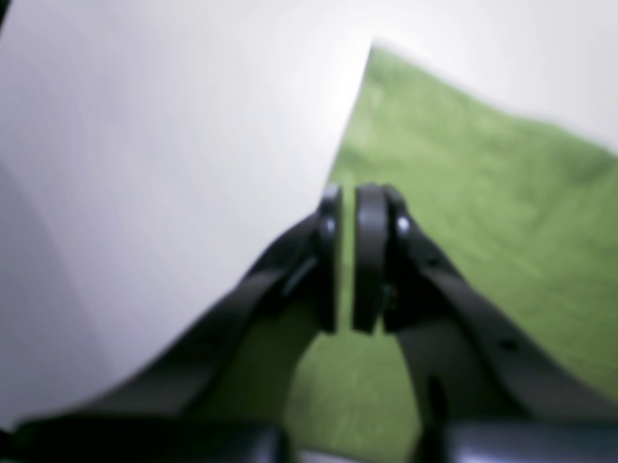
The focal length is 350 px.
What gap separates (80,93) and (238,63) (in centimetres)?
11.9

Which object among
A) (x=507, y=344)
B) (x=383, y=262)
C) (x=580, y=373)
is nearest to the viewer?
(x=507, y=344)

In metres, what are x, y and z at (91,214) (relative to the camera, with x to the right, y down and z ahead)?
(-0.157, -0.012, 0.278)

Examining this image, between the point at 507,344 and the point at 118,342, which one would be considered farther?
the point at 118,342

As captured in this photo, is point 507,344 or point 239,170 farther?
point 239,170

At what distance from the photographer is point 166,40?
0.912 ft

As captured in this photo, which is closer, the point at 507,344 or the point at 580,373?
the point at 507,344

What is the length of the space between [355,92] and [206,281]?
0.583 feet

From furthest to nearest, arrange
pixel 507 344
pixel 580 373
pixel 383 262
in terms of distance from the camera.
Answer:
pixel 580 373
pixel 383 262
pixel 507 344

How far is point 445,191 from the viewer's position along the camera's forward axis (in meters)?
0.250

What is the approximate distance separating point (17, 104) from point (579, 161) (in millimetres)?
424

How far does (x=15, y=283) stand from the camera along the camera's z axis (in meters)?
0.282

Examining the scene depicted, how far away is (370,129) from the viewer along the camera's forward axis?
25.8cm

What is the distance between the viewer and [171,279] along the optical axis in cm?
26.9

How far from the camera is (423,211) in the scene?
0.251 m

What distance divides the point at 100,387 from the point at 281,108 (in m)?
0.242

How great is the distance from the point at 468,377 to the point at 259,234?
0.704ft

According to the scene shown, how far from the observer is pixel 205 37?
10.82 inches

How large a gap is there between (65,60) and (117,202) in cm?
11.5

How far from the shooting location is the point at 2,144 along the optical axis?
288mm

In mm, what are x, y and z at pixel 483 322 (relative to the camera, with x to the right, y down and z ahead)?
(34, 18, 63)

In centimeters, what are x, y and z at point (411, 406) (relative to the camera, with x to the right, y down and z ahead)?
(7.5, 12.8, 24.6)

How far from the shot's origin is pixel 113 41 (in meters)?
0.282
